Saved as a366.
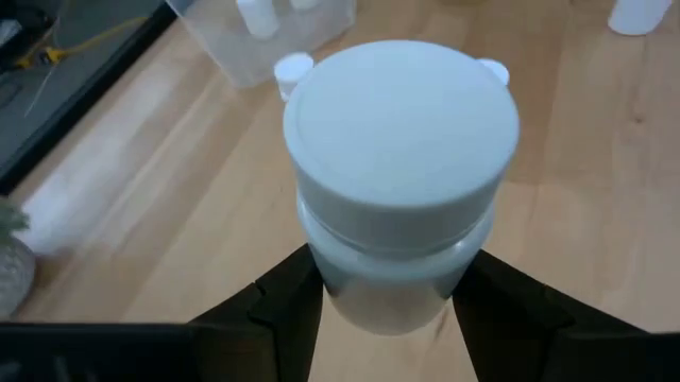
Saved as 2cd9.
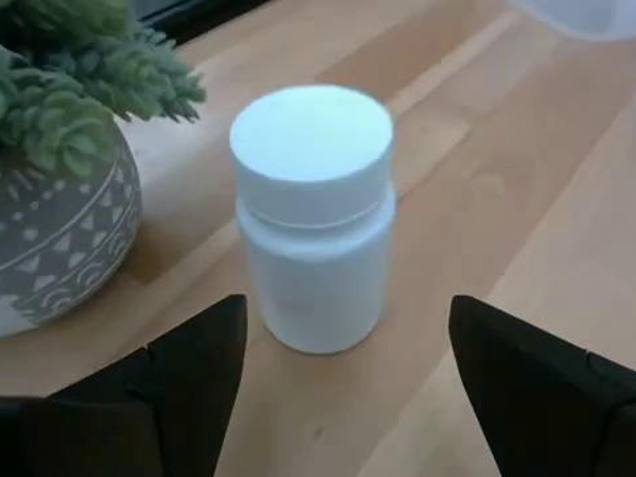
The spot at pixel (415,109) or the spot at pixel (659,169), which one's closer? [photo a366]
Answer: It looks like the spot at pixel (415,109) is nearer.
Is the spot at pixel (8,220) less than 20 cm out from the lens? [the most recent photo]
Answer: Yep
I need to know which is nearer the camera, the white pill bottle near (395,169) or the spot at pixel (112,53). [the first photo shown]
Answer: The white pill bottle near (395,169).
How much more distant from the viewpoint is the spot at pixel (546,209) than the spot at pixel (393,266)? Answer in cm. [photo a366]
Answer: Roughly 20.2 cm.
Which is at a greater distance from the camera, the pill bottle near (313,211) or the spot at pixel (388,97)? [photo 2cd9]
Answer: The spot at pixel (388,97).
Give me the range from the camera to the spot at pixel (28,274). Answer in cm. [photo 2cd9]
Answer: Roughly 11.7 cm.
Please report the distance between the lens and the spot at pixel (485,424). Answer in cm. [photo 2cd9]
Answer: It's 9.0 cm away.
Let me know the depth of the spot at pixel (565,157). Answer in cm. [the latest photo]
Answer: I'd estimate 19.7 cm.
